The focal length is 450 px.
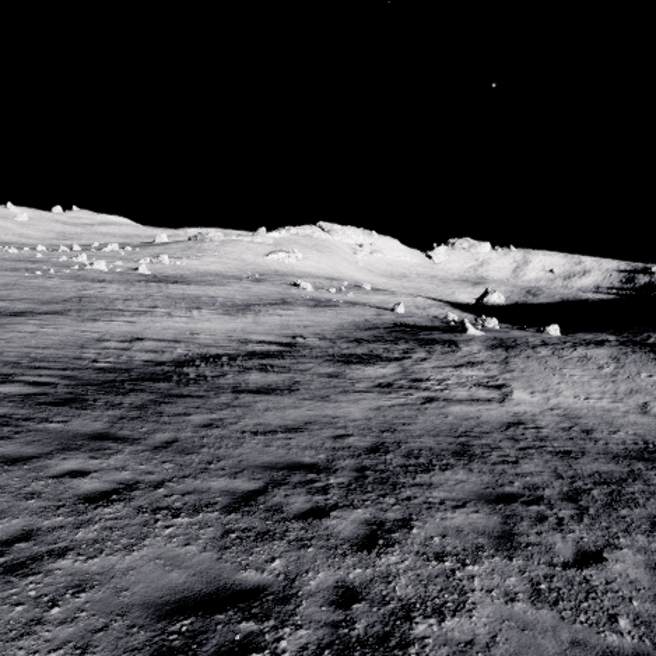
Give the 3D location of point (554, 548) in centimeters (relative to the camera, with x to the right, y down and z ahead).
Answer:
(342, 332, 689)

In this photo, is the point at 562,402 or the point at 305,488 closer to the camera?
the point at 305,488

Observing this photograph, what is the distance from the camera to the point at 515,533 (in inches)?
286

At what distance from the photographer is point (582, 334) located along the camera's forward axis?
40.7 m

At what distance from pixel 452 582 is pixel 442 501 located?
248cm

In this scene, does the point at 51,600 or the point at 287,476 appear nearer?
the point at 51,600

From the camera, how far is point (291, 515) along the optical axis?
7.12 metres

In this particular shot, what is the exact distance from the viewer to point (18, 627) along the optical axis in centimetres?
437

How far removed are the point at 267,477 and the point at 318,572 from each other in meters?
2.93

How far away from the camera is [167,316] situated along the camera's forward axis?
101ft

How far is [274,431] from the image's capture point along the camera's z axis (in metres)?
11.3

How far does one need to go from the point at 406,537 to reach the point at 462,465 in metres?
3.96

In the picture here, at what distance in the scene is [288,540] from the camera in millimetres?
6384

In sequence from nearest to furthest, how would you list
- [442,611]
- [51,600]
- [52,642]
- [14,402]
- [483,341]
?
[52,642] < [51,600] < [442,611] < [14,402] < [483,341]

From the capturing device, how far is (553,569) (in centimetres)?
630

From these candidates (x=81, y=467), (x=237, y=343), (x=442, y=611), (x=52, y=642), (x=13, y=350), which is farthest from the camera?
(x=237, y=343)

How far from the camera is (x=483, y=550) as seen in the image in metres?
6.64

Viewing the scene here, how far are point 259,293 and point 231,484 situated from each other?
48587mm

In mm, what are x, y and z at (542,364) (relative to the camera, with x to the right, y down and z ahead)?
(11561, 1946, 24141)

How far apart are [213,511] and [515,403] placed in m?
14.3

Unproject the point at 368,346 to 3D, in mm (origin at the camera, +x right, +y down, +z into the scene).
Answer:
(2497, 1090, 27379)

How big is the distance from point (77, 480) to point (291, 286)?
6569cm

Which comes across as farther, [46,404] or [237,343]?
[237,343]
